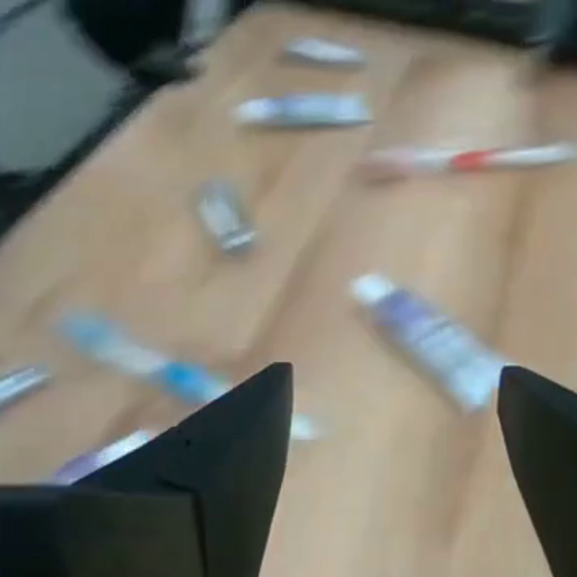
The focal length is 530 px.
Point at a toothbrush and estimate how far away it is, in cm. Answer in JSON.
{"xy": [388, 164], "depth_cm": 40.0}
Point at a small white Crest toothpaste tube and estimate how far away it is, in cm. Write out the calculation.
Pixel: (299, 110)
Edges: (235, 109), (369, 109)
Size in the image = 369 - 235 = 134 px
True size ≈ 11.3 cm
Depth = focal length · true size / size in the image = 530 · 11.3 / 134 = 44.7 cm
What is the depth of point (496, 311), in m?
0.33
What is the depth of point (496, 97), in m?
0.47
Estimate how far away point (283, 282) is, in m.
0.34
